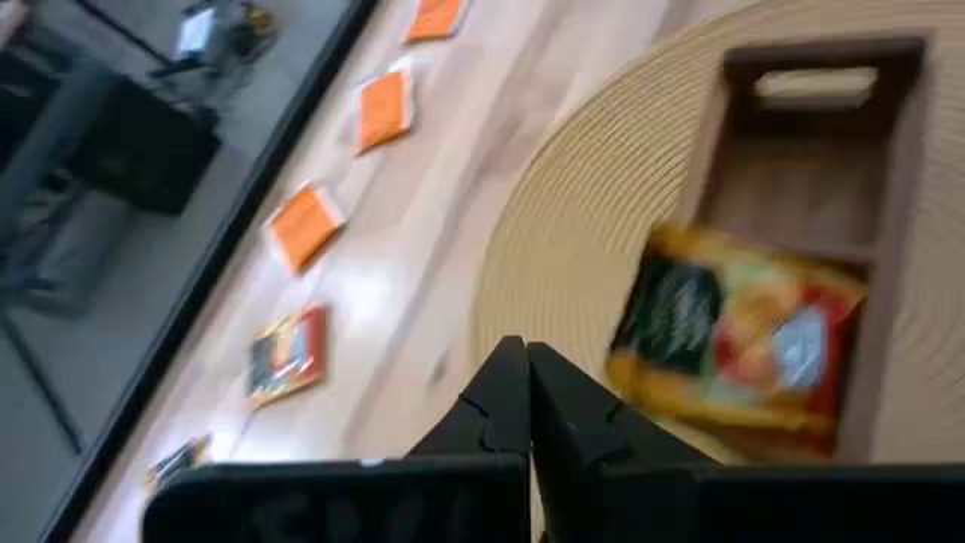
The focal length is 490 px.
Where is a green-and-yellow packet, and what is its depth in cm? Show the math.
Pixel: (736, 335)
Edge pixels: (625, 310), (842, 374)
Apparent size = sqrt((842 - 625)**2 + (374 - 310)**2) = 226 px
Actual size ~ 7.7 cm
Depth = focal length * actual size / apparent size = 490 * 7.7 / 226 = 16.7 cm
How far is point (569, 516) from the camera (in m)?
0.072
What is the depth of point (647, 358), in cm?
17.5
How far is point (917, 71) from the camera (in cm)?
18.5
